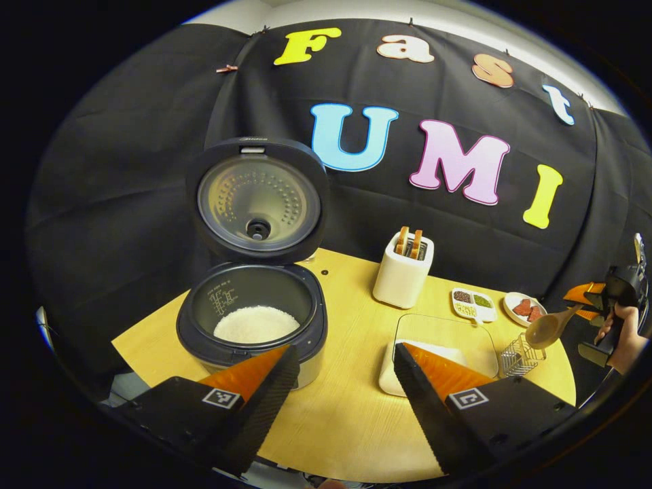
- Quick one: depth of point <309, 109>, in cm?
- 71.1 centimeters
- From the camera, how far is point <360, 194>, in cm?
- 77.0 centimeters
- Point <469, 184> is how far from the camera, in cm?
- 62.3 centimeters
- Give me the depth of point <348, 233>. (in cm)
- 83.7 centimeters
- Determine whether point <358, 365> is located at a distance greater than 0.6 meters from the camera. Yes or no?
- no
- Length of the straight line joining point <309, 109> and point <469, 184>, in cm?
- 69.4 centimeters
